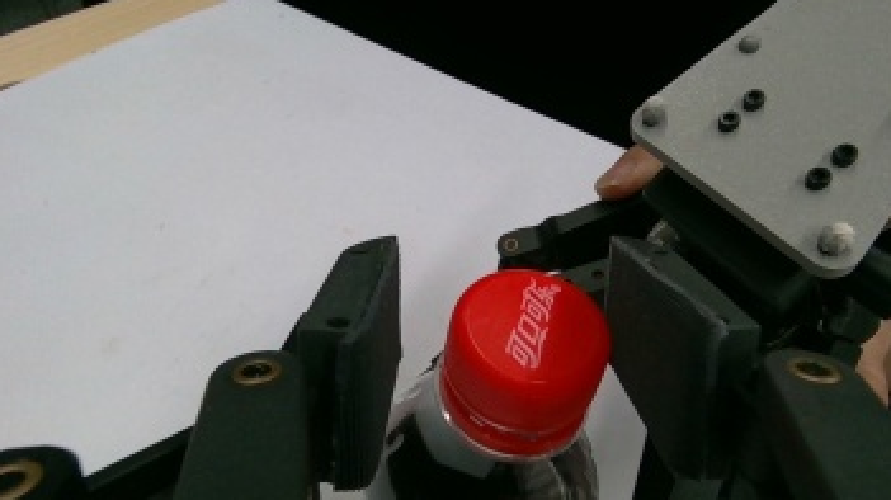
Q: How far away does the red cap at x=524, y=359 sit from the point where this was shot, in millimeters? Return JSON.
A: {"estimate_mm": 107}
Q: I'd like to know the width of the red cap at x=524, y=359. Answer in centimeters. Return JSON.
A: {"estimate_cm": 3.1}
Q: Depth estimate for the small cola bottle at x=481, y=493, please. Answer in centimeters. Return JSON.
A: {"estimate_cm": 12.2}
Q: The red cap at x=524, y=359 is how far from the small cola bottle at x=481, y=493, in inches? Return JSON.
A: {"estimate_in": 1.4}
